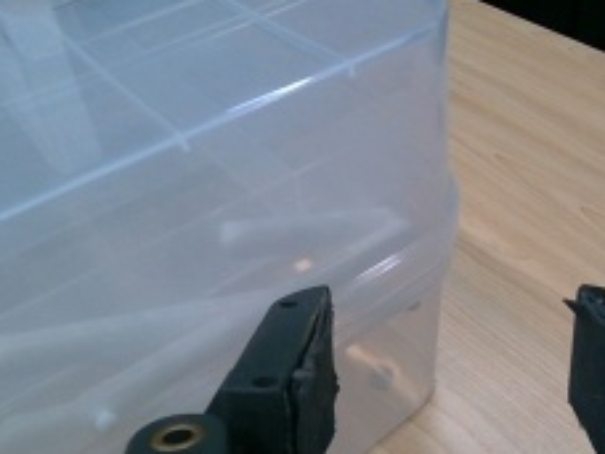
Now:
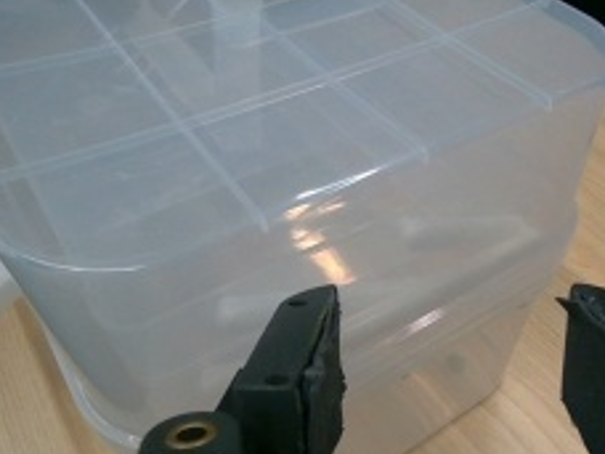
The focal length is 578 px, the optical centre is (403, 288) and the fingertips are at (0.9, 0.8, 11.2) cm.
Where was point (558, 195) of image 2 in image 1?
[429, 177]
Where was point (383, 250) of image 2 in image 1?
[204, 263]
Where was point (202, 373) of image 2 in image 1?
[0, 424]
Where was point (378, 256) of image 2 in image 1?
[198, 270]
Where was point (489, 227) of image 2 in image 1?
[344, 222]
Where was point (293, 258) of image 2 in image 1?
[77, 284]
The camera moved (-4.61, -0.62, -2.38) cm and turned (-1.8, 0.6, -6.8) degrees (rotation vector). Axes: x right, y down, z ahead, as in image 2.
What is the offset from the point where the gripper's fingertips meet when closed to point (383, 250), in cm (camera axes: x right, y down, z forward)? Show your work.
Match in image 1: (204, 263)
Lens distortion: small
Corrected for the turn = (204, 263) rotated by (1.8, -0.6, 6.8) degrees = (202, 221)
Parallax in x = 202 − 383 = -181 px
Pixels from centre = 202 − 403 = -201 px
Depth = (focal length × move right − pixels from centre × move ahead) / parallax = (578 × (-4.61) − (-201) × (-2.38)) / (-181) = (-2664.58 − 478.38) / (-181) = -3142.96 / (-181) = 17.4 cm
Right of the camera = (x − centre x) × depth / focal length = (383 − 403) × 17.4 / 578 = -0.6 cm
Down from the camera = (y − centre y) × depth / focal length = (250 − 288) × 17.4 / 578 = -1.1 cm
From the fingertips = (right, down, depth) − fingertips = (-0.6, -1.1, 17.4) − (0.9, 0.8, 11.2) = (-1.5, -1.9, 6.2) cm
Between the fingers? no
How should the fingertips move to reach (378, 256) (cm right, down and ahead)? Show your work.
Match in image 1: (198, 270)
Lens distortion: small
Corrected for the turn = (198, 270) rotated by (1.8, -0.6, 6.8) degrees = (195, 227)
Parallax in x = 195 − 378 = -183 px
Pixels from centre = 195 − 403 = -208 px
Depth = (focal length × move right − pixels from centre × move ahead) / parallax = (578 × (-4.61) − (-208) × (-2.38)) / (-183) = (-2664.58 − 495.04) / (-183) = -3159.62 / (-183) = 17.3 cm
Right of the camera = (x − centre x) × depth / focal length = (378 − 403) × 17.3 / 578 = -0.7 cm
Down from the camera = (y − centre y) × depth / focal length = (256 − 288) × 17.3 / 578 = -1.0 cm
From the fingertips = (right, down, depth) − fingertips = (-0.7, -1.0, 17.3) − (0.9, 0.8, 11.2) = (-1.6, -1.8, 6.1) cm
Between the fingers? no
